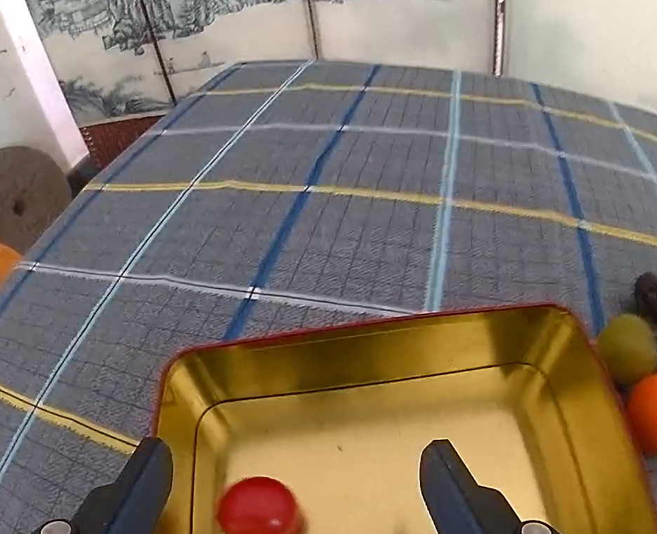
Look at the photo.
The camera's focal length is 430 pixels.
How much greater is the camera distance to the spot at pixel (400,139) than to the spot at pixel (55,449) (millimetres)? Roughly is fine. 190
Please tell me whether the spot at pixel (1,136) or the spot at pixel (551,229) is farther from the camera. spot at pixel (1,136)
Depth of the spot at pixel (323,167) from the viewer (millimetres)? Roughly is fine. 348
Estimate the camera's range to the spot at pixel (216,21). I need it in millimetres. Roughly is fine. 1035
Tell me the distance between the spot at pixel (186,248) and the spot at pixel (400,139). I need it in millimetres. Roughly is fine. 209
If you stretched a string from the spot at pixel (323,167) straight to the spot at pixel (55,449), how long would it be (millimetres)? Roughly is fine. 280
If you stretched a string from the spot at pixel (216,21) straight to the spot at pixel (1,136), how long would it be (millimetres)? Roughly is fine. 863
